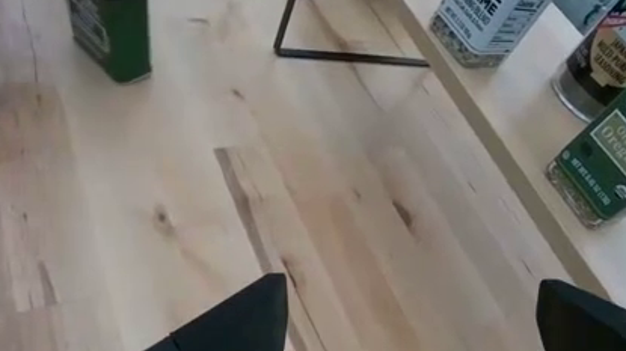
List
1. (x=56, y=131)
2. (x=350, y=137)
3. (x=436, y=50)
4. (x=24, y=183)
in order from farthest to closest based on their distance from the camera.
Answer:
(x=350, y=137) → (x=56, y=131) → (x=24, y=183) → (x=436, y=50)

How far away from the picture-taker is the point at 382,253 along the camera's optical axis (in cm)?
37.0

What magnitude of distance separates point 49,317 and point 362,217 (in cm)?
21.9

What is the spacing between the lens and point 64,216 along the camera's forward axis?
0.31 m

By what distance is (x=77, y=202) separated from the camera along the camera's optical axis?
31.8 centimetres

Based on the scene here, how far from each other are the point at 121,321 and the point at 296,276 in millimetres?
110

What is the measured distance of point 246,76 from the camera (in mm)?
450

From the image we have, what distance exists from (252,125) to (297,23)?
173 mm

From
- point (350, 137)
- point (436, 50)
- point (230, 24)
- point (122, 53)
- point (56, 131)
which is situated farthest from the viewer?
point (230, 24)

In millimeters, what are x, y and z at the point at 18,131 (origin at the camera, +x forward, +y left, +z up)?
(338, 186, 27)

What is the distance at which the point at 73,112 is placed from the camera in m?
0.36

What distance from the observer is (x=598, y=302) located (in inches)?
3.32

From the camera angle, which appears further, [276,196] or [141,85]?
[141,85]

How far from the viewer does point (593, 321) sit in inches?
3.06

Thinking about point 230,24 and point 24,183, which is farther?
point 230,24

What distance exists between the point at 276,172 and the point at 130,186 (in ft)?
0.34

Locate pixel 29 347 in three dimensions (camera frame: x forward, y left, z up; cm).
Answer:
(25.7, 14.2, -8.7)

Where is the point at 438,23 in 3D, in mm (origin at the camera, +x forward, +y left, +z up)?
(300, -77, 93)

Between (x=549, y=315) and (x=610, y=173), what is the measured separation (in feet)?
0.52

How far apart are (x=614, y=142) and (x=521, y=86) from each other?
98mm

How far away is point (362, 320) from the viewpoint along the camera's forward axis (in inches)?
12.88

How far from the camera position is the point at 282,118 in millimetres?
431

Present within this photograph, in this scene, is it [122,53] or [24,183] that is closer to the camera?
[24,183]
